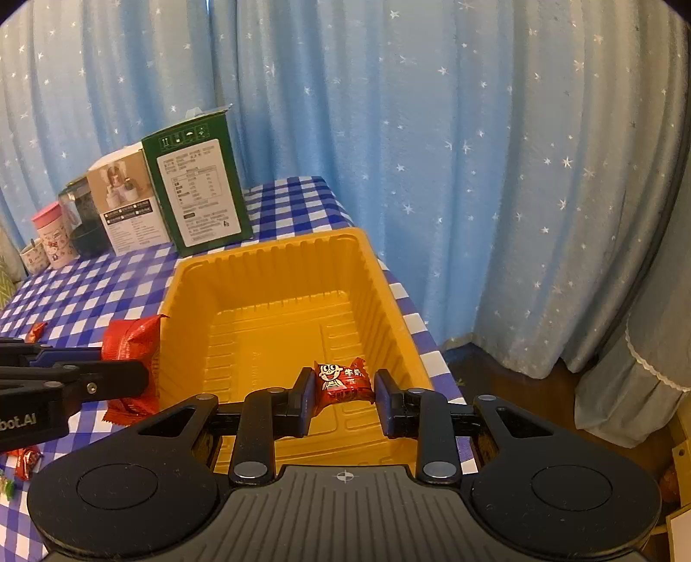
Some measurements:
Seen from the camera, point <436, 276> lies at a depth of 91 cm.
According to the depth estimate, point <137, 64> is 53 cm from the camera.
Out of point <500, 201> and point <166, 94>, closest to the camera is point <166, 94>.
